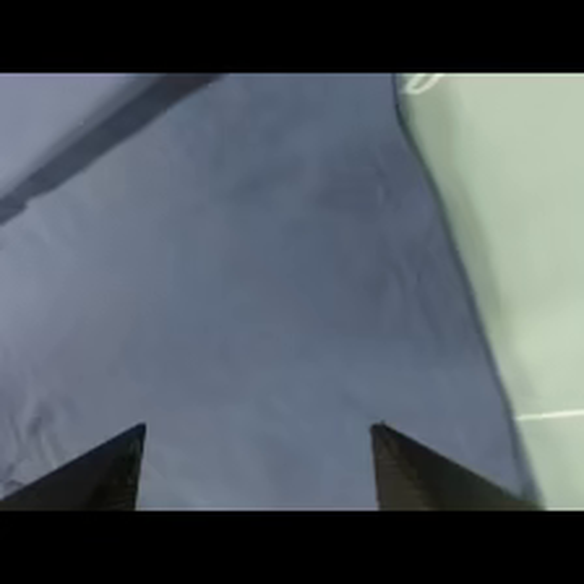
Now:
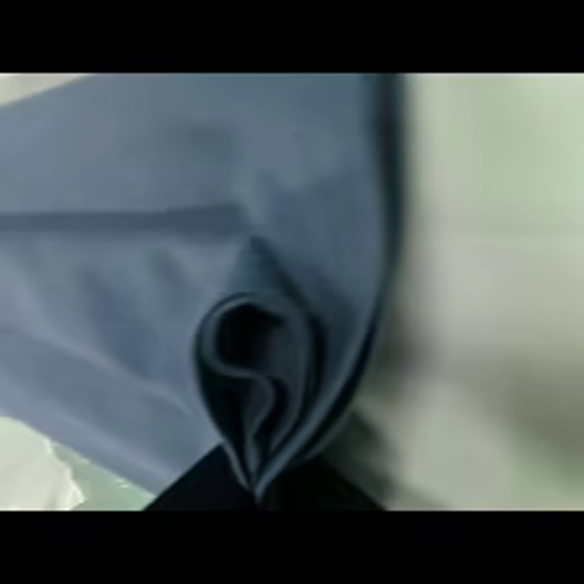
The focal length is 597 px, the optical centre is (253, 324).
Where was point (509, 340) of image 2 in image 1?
out of view
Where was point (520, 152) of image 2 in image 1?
out of view
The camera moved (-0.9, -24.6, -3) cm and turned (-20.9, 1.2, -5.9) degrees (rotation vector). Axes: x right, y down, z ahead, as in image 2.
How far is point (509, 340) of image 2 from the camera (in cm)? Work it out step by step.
Match in image 1: out of view, so can't triangulate
Depth ~ 13.7 cm
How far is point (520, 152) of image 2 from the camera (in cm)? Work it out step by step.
Match in image 1: out of view, so can't triangulate
Depth ~ 11.7 cm
